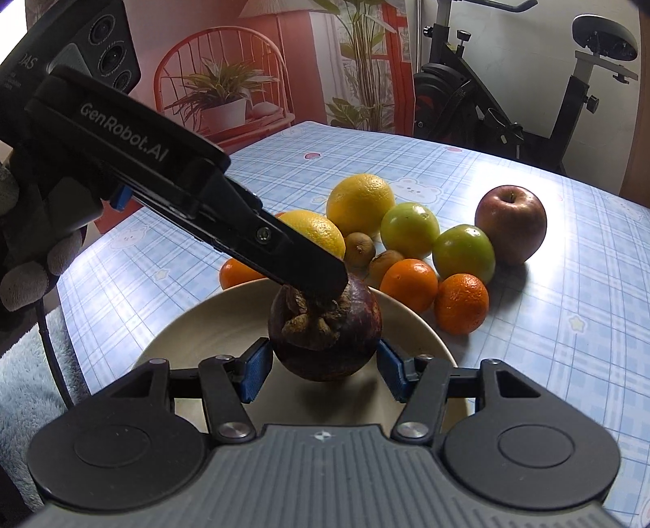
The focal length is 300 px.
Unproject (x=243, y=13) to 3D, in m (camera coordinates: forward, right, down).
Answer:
(0.608, -0.221, -0.721)

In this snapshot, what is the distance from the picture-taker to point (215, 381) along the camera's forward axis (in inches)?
3.05

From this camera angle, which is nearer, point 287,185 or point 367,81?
point 287,185

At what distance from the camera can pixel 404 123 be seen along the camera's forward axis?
107.3 cm

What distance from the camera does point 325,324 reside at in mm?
115

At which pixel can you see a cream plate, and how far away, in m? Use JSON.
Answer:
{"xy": [202, 341], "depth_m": 0.183}

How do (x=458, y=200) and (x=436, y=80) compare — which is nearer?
(x=458, y=200)

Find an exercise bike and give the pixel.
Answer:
(569, 116)

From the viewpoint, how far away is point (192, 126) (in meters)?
0.742

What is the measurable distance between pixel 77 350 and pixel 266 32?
2.925ft

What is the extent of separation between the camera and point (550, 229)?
0.774ft

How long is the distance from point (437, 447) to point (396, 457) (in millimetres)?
12

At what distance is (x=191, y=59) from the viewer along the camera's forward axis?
0.628 meters

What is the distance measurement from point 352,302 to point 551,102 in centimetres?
133.3

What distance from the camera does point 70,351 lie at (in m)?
0.215

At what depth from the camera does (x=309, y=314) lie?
11.7 cm

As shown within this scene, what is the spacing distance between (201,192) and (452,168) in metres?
0.373

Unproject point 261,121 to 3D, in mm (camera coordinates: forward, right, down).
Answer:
(833, -183, -445)

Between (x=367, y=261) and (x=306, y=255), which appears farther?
(x=367, y=261)
